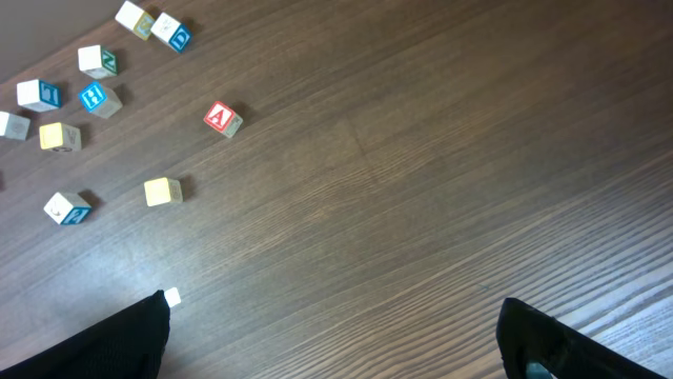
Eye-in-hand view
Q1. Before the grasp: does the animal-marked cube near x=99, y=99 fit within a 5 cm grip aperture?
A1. Yes

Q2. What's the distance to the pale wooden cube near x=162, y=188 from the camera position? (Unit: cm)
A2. 41.1 cm

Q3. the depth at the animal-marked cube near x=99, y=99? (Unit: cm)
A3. 43.1 cm

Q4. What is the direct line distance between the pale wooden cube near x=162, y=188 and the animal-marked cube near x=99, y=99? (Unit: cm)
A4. 14.7 cm

